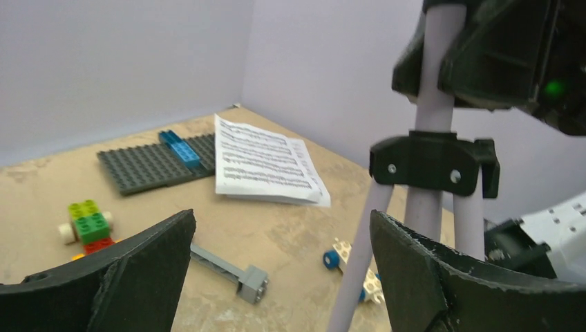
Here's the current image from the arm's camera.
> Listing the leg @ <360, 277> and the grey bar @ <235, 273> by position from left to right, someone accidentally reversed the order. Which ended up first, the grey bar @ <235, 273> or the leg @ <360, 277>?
the leg
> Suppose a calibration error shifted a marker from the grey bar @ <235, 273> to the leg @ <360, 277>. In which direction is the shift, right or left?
right
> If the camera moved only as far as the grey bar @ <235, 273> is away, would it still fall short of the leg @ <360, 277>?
no
